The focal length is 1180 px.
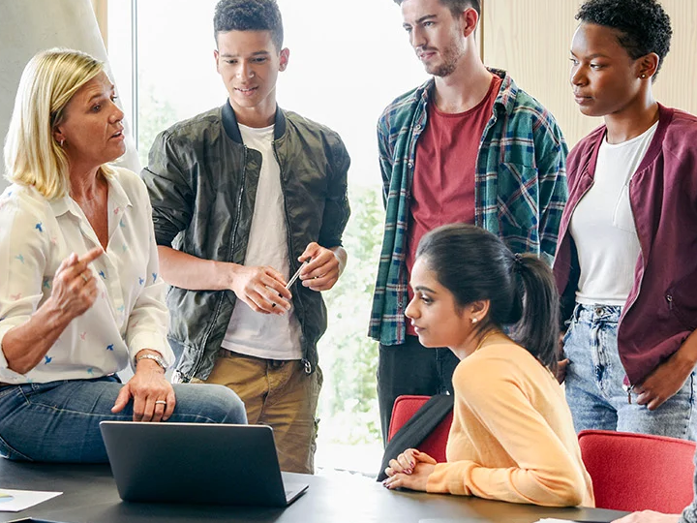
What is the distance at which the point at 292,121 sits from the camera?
3496 millimetres

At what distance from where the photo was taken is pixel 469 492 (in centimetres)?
231

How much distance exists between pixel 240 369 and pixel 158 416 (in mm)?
880

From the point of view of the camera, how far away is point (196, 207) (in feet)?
11.1

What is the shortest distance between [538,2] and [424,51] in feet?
4.86

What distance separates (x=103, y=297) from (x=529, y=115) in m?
1.30

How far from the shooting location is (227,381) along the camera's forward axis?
335 cm

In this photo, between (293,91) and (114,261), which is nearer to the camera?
(114,261)

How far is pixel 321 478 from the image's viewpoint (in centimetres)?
248

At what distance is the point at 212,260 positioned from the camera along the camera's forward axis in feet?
11.1

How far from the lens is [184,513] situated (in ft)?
7.20

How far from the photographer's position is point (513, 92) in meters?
3.25

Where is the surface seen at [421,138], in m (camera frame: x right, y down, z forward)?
(0.21, -0.35, 3.31)

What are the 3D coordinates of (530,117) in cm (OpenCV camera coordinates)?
(50, -39, 321)

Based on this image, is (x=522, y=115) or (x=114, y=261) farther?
(x=522, y=115)

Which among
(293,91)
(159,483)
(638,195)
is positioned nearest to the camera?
(159,483)

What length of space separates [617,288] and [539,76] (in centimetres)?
184

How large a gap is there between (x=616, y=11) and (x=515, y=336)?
0.96m

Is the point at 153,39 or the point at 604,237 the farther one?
the point at 153,39

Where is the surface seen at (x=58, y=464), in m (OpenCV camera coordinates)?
(-0.64, 0.45, 2.63)

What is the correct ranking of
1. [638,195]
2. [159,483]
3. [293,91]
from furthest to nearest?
[293,91] > [638,195] > [159,483]

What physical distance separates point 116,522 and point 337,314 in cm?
322

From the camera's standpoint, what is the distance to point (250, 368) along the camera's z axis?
11.0 feet
